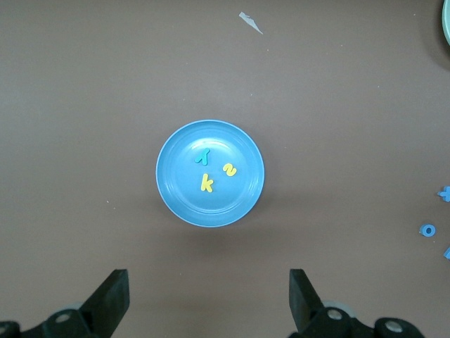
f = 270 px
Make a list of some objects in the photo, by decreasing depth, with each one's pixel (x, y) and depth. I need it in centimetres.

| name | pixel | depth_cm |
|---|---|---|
| blue plastic piece | [427, 230] | 52.7 |
| blue plate | [210, 173] | 51.5 |
| yellow number 2 | [230, 171] | 51.1 |
| blue plastic piece | [202, 157] | 50.8 |
| white scrap | [247, 19] | 49.0 |

